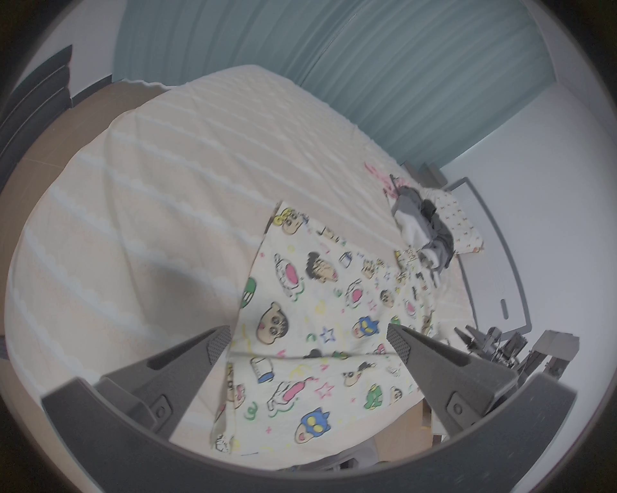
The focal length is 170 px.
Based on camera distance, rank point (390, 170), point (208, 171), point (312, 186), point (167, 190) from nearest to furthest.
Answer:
point (167, 190), point (208, 171), point (312, 186), point (390, 170)

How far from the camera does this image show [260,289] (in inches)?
7.91

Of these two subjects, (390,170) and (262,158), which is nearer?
(262,158)

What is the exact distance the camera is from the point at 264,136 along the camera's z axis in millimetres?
354

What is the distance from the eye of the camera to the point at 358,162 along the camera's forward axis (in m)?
0.615

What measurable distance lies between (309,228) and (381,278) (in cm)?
21.2

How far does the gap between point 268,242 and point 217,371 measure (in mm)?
175

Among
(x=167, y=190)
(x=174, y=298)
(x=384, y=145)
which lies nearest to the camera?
(x=174, y=298)

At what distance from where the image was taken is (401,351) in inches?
2.92

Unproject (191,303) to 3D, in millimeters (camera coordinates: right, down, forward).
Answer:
(-127, 62, 154)

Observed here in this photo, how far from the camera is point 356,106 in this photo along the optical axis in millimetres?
1041

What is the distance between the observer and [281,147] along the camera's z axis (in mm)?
367

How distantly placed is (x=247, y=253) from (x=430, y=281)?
2.122 feet

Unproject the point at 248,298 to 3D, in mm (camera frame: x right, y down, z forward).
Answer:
(-70, 61, 186)

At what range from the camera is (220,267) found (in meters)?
0.189

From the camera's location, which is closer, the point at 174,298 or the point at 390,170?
the point at 174,298

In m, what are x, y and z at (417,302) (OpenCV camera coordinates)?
(0.315, 0.161, 0.411)

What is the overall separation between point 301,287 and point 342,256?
0.374ft

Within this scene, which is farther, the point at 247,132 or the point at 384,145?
the point at 384,145

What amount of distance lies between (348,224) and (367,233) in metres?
0.070

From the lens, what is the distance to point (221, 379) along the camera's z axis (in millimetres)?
134

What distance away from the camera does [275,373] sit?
0.512 feet

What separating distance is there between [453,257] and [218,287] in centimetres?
147.3
